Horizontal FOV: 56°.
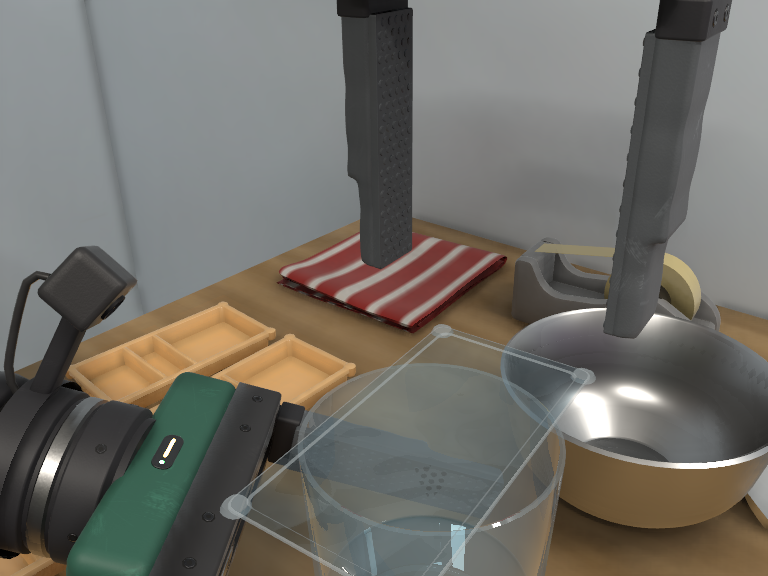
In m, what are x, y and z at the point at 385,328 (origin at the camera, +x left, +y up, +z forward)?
(-0.001, -0.033, 0.589)

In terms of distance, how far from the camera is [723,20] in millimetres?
206

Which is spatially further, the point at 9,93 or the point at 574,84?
the point at 9,93

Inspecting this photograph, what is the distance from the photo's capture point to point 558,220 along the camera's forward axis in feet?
2.269

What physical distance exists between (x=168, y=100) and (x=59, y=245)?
0.318 m

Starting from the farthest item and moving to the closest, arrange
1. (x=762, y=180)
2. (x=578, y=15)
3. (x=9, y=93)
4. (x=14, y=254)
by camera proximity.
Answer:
(x=14, y=254) → (x=9, y=93) → (x=578, y=15) → (x=762, y=180)

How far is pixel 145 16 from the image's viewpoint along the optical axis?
0.997m

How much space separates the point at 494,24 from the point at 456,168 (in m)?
0.148

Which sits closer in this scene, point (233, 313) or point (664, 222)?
point (664, 222)

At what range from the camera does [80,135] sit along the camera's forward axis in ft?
3.726

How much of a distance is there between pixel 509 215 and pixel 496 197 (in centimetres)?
2.2

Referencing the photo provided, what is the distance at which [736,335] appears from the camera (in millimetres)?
572

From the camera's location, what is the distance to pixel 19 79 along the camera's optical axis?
1042 millimetres

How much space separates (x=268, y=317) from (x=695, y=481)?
0.371 meters

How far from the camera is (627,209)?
0.739 ft

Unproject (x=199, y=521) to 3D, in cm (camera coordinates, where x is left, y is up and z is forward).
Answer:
(6.5, -8.2, 25.4)

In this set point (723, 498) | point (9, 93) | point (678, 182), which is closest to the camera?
point (678, 182)

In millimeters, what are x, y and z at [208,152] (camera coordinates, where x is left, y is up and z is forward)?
(246, 190, 1016)

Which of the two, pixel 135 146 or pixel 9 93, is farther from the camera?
pixel 135 146

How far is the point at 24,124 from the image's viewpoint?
106.5 centimetres

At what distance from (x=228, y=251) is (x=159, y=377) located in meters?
0.582

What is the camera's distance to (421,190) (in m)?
0.788

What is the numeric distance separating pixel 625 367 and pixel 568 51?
0.302 m
